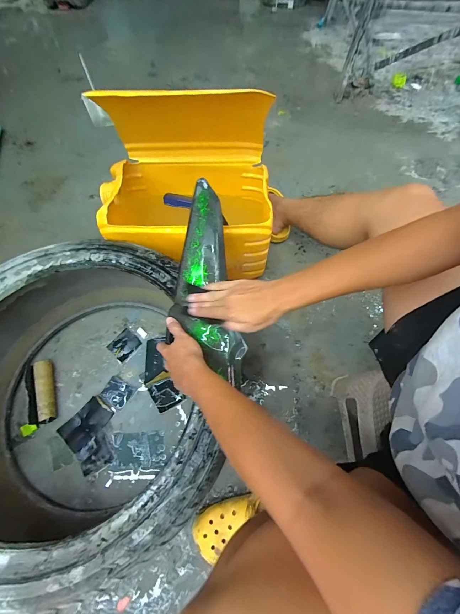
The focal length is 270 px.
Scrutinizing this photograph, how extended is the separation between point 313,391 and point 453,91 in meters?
1.499

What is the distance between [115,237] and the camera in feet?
1.994

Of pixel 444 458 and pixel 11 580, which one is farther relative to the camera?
pixel 11 580

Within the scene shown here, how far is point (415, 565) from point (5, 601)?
475 millimetres

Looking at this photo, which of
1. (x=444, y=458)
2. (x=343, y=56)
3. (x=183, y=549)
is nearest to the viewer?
(x=444, y=458)

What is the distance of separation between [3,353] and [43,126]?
976 millimetres

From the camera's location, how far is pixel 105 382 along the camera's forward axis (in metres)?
0.667

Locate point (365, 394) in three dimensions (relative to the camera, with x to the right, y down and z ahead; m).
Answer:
(0.255, 0.165, 0.504)

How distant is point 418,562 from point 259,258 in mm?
591

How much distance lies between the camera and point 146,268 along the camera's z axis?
0.547 m

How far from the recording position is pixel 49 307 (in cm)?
69.6

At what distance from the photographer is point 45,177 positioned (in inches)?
38.57

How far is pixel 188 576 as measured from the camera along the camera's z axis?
19.83 inches

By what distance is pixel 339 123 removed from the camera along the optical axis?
112.3 centimetres

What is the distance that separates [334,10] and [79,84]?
1363mm

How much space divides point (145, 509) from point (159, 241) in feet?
1.608

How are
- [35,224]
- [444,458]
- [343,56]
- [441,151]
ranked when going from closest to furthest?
[444,458]
[35,224]
[441,151]
[343,56]

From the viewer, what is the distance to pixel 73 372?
0.681 metres

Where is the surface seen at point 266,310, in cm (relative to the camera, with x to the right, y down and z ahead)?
(5.6, 0.5, 41.2)

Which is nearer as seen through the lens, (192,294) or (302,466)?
(302,466)

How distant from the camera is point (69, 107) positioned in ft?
3.666

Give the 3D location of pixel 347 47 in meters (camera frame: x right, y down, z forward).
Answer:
(0.576, -1.272, 1.316)

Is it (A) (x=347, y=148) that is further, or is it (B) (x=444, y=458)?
(A) (x=347, y=148)
